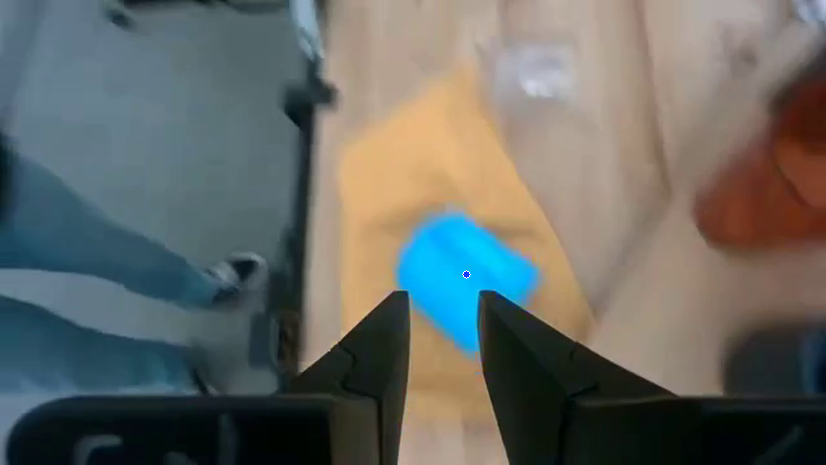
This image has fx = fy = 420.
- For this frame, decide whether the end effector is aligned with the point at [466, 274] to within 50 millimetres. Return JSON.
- {"value": false}
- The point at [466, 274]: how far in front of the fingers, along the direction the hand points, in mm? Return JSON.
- {"value_mm": 168}
